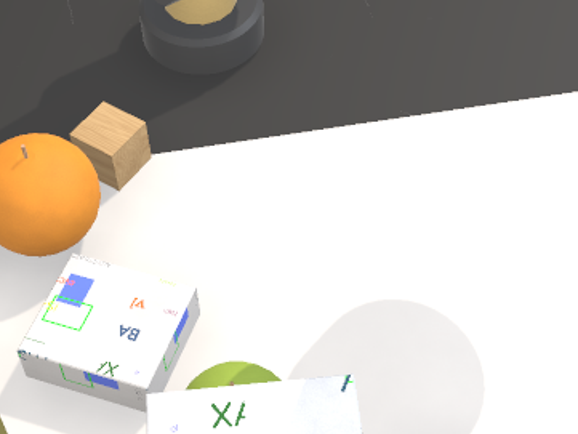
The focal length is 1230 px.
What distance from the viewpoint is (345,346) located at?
2.470 ft

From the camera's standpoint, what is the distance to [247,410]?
0.535 m

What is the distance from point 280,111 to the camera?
0.877 m

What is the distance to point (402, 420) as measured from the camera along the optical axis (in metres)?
0.720

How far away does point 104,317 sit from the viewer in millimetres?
735
